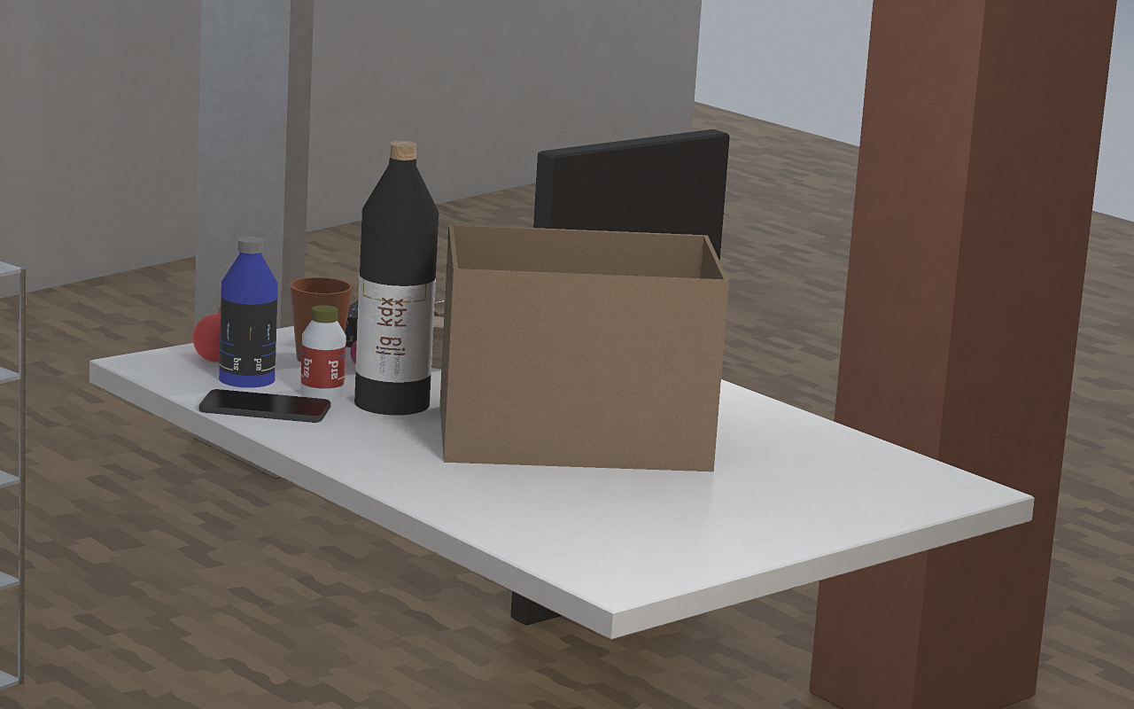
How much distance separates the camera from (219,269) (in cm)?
544.6

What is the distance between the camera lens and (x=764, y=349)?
648.4 cm

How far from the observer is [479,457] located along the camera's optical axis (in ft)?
9.942

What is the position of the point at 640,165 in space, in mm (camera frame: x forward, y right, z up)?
(4653, 124, 320)

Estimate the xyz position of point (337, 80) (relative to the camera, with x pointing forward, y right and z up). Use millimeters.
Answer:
(7246, -606, 723)

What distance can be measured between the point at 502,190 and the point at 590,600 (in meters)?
5.266

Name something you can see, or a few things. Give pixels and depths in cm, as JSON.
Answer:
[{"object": "phone", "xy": [265, 405], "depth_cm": 315.8}]

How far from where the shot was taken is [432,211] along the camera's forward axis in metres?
3.137

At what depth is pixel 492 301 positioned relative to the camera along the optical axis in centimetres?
297.9

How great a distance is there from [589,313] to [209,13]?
8.316 ft

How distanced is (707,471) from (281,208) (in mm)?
2345

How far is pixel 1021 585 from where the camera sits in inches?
176.73

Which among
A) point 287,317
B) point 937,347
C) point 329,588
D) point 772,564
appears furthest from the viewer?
point 287,317

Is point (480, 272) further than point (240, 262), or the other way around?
point (240, 262)

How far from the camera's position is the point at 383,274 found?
3.132m

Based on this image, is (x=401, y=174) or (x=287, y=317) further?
(x=287, y=317)

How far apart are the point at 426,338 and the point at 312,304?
20.7cm

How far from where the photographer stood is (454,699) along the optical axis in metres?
4.442
